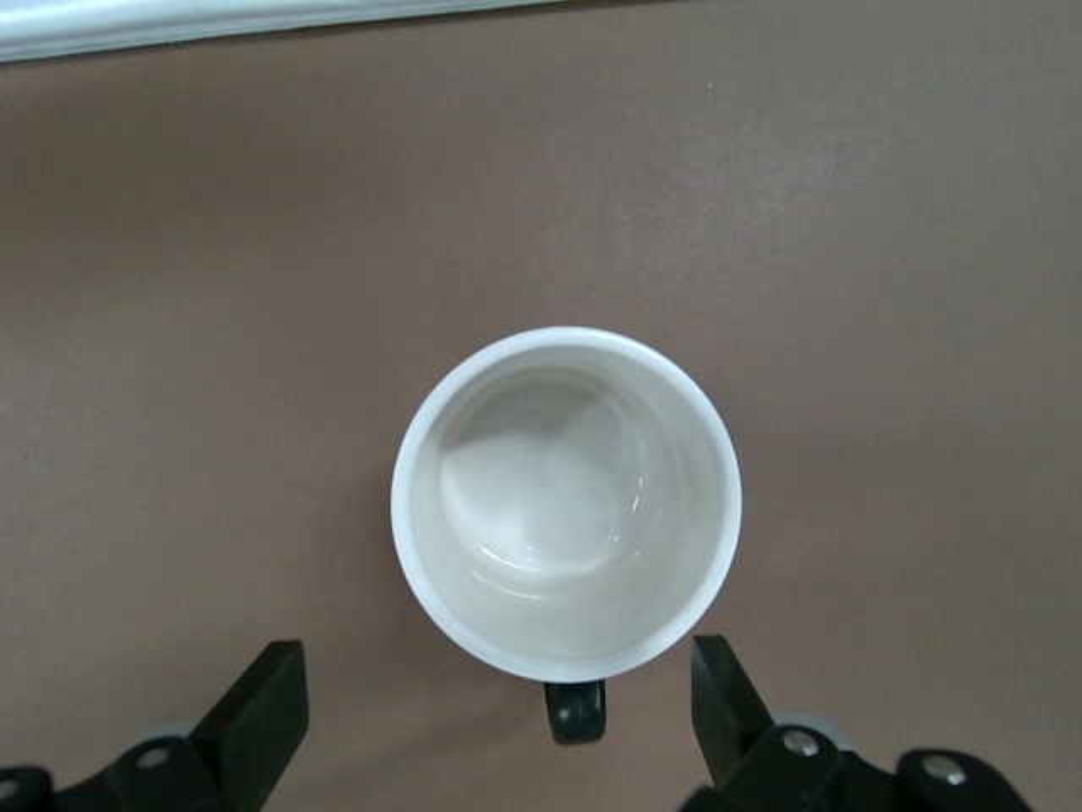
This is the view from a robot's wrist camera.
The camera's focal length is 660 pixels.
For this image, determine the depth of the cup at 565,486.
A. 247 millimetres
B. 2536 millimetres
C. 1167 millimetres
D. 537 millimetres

A

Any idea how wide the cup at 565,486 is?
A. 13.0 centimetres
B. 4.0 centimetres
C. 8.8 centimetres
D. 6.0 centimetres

C

